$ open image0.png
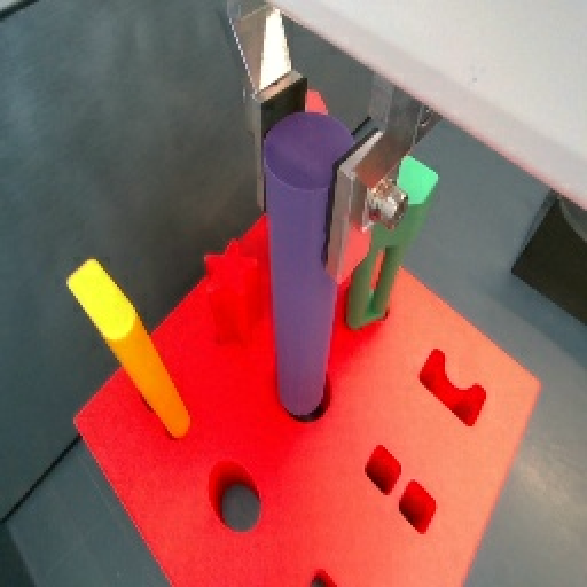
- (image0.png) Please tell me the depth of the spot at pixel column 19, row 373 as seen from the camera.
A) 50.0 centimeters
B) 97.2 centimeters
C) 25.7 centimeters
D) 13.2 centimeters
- C) 25.7 centimeters
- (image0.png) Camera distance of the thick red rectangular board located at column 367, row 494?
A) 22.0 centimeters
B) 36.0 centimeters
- A) 22.0 centimeters
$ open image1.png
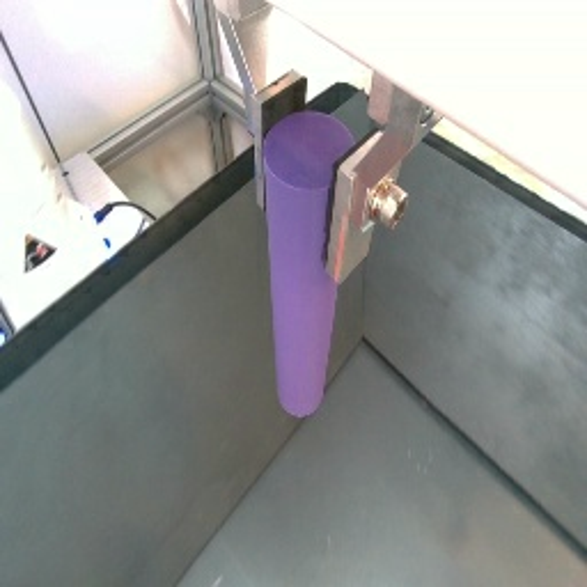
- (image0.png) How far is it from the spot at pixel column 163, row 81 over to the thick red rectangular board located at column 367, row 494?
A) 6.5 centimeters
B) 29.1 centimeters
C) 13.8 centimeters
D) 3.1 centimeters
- B) 29.1 centimeters
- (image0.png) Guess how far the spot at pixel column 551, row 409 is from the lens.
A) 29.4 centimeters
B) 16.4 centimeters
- A) 29.4 centimeters
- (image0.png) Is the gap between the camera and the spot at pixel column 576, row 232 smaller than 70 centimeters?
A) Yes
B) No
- A) Yes
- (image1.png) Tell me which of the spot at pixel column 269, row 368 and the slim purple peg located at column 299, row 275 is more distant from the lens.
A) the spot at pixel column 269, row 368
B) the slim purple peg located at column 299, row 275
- A) the spot at pixel column 269, row 368
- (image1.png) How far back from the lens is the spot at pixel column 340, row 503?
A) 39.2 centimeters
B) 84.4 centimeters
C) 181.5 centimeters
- A) 39.2 centimeters
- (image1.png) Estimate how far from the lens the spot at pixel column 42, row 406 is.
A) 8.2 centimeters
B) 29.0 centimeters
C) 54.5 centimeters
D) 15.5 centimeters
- B) 29.0 centimeters
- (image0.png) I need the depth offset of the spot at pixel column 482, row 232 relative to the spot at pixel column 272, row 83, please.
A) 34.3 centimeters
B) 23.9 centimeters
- B) 23.9 centimeters
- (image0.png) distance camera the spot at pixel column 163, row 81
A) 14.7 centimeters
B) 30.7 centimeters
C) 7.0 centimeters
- B) 30.7 centimeters
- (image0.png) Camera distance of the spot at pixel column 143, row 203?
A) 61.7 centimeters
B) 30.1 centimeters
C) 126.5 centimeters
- B) 30.1 centimeters
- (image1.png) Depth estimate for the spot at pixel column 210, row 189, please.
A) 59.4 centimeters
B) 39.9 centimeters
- B) 39.9 centimeters
